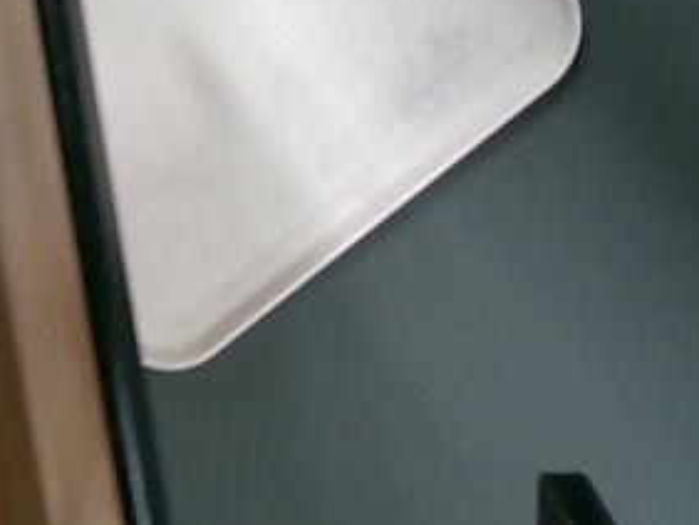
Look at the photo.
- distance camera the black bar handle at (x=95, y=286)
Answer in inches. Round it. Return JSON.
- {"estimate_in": 7}
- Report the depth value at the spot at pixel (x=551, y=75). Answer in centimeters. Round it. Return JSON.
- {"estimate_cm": 43}
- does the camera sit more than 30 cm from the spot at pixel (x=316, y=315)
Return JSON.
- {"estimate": true}
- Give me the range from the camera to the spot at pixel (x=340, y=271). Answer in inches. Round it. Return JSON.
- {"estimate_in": 18}
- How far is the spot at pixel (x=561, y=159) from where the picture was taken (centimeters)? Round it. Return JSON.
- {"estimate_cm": 44}
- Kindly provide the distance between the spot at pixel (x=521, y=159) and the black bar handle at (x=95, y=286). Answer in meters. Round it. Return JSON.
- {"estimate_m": 0.29}
